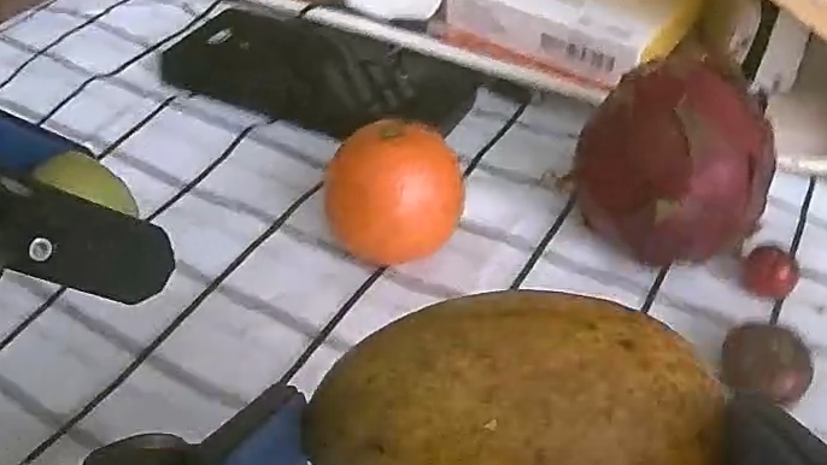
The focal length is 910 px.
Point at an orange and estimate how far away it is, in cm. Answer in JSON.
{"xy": [392, 193], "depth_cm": 30.4}
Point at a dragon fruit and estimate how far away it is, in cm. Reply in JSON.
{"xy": [680, 149], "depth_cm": 30.6}
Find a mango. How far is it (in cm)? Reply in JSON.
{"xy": [545, 428], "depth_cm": 12.8}
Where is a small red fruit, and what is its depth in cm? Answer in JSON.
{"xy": [773, 275], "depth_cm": 33.0}
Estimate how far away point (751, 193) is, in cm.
31.7
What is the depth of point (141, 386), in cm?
26.9
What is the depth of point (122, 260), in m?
0.165
